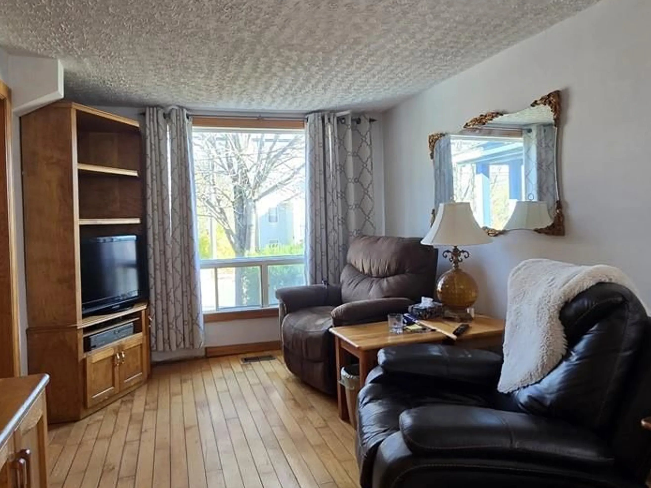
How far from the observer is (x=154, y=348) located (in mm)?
3784

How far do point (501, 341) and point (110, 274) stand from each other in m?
2.75

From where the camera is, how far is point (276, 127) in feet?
13.5

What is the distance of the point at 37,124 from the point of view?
8.87 feet

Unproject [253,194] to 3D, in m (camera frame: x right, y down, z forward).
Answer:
(-0.72, -0.49, 4.24)

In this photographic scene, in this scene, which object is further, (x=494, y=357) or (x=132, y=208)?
(x=132, y=208)

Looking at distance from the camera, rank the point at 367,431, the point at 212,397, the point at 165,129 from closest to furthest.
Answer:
the point at 367,431
the point at 212,397
the point at 165,129

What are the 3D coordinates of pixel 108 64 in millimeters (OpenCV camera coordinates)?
(-1384, -1139, 2640)

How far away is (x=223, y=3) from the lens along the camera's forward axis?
6.27ft

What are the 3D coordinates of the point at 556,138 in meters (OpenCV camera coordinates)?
(1.27, -0.59, 2.43)

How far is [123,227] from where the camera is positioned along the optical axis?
377 cm

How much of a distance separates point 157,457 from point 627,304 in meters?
2.29

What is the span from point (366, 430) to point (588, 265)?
1363 millimetres

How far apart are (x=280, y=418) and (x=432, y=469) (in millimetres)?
1686

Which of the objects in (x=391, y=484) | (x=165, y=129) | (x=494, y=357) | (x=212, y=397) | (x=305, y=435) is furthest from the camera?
(x=165, y=129)

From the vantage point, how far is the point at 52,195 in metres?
2.75

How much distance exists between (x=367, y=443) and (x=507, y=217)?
180 cm

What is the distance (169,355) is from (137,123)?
6.81ft

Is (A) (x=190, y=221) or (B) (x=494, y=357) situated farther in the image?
(A) (x=190, y=221)

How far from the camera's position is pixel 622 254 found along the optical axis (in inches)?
84.5

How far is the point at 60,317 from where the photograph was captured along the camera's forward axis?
277 centimetres

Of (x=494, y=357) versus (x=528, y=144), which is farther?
(x=528, y=144)

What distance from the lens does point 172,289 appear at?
3.78 m
